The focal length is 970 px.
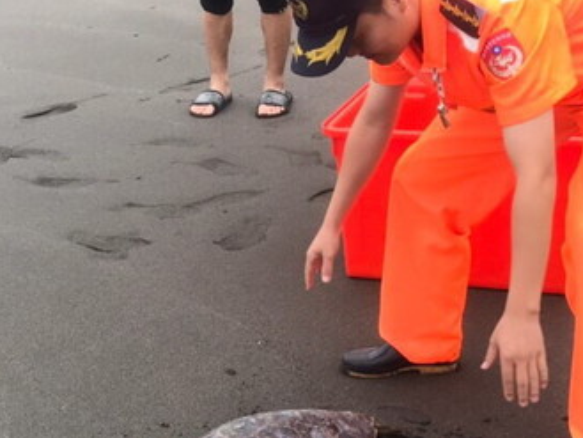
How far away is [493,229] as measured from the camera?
109 inches

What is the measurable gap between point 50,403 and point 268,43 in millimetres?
2287

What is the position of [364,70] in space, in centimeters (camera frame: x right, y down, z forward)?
(35, -71, 470)

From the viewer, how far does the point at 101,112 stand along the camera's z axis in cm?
432

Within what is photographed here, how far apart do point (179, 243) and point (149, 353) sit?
2.01ft

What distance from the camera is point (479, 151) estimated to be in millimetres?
2254

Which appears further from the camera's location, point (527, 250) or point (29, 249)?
point (29, 249)

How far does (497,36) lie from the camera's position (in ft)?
5.85

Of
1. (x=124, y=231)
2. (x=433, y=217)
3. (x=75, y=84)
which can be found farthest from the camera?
(x=75, y=84)

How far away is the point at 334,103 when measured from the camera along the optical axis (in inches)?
169

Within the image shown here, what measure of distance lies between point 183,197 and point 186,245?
14.0 inches

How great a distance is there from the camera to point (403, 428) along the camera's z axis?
236 centimetres

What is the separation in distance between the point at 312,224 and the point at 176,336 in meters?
0.75

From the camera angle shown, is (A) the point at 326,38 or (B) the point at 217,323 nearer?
(A) the point at 326,38

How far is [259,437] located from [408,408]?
1.56 feet

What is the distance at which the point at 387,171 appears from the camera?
8.99 ft

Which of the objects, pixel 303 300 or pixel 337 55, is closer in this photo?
pixel 337 55

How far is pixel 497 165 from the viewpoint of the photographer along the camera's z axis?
7.48 ft

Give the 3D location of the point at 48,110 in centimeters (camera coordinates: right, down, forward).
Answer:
(-107, -48, 435)

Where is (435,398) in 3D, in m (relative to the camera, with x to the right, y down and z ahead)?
(0.37, 0.46, 2.47)

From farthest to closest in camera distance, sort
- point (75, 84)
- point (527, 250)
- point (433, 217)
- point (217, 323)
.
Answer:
1. point (75, 84)
2. point (217, 323)
3. point (433, 217)
4. point (527, 250)

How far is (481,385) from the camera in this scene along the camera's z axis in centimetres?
251

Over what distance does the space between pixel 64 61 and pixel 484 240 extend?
289 cm
